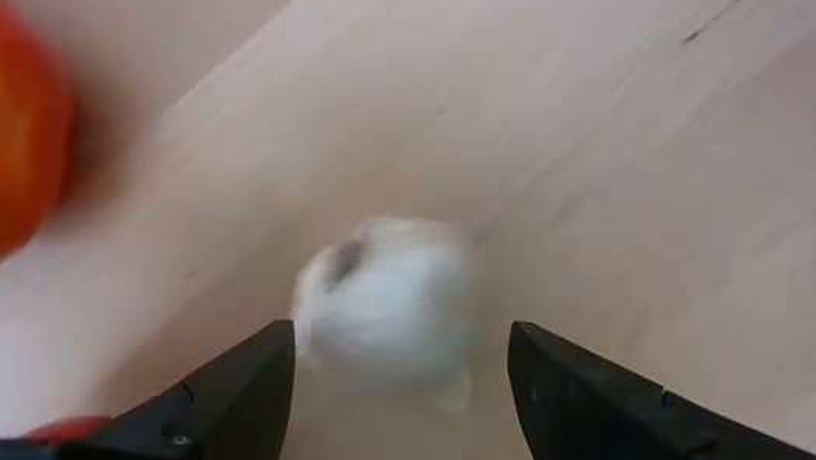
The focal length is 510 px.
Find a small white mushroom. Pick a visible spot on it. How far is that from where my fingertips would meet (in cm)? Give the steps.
Where the fingertips would meet: pixel (387, 345), depth ~ 11.0 cm
Small white mushroom: pixel (393, 309), depth ~ 14.3 cm
Ahead = object depth - fingertip depth = 14.3 - 11.0 = 3.3 cm
Right of the fingertips ~ 0.5 cm
Down from the fingertips ~ -0.4 cm
Total distance = sqrt(ahead**2 + right**2 + down**2) = sqrt(3.3**2 + 0.5**2 + (-0.4)**2) = 3.4 cm
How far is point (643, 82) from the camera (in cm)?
13.7
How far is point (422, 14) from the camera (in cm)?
13.2
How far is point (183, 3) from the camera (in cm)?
13.0
